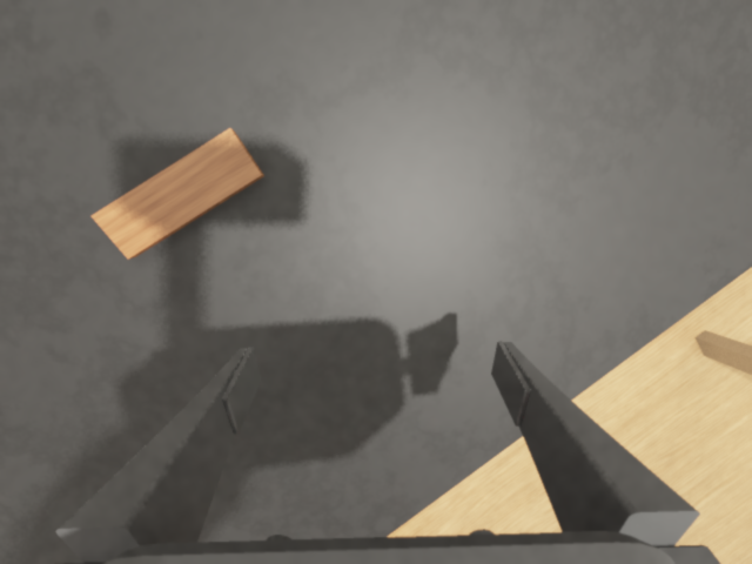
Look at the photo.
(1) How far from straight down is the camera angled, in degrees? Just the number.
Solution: 15
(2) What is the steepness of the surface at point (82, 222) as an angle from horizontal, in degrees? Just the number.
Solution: 0
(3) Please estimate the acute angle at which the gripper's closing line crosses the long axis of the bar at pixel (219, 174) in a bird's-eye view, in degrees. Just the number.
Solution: 30
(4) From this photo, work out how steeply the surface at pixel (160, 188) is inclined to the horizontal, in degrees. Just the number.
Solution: 0
